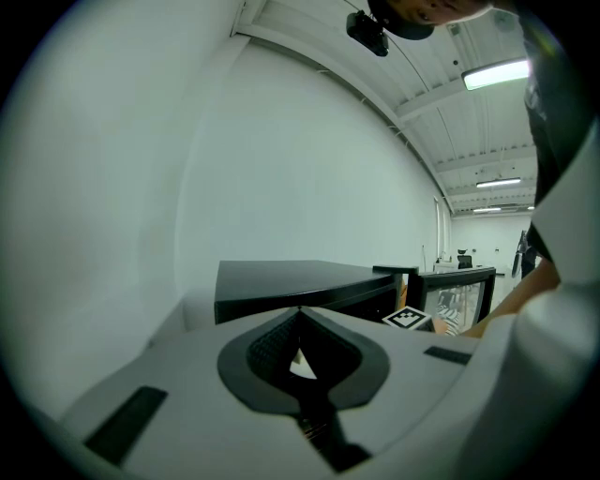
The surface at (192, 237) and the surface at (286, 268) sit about 0.420 metres from each other.
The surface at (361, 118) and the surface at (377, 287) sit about 1.629 metres from each other.
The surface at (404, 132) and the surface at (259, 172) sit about 2.192 metres from each other.
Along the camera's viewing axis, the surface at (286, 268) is 0.338 metres out.
